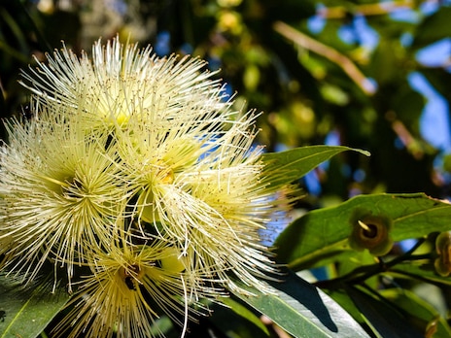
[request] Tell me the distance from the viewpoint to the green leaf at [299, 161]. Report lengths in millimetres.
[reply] 312
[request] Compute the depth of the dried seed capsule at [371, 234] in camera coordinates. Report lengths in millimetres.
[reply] 328
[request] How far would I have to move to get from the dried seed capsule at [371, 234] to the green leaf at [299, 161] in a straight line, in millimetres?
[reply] 38
